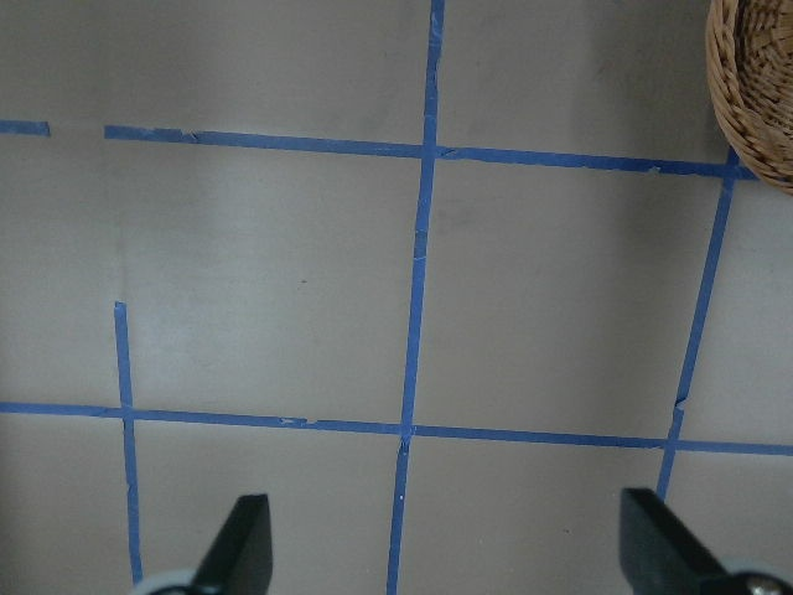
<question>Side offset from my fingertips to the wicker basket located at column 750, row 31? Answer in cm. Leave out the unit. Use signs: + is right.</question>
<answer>23.7</answer>
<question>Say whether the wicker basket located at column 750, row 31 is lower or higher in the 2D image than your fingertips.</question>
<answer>higher</answer>
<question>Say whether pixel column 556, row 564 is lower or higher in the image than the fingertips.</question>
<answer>lower</answer>
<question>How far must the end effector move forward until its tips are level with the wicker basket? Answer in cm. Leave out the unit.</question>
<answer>27.3</answer>
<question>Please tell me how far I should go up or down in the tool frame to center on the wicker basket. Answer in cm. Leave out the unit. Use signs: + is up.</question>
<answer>21.8</answer>
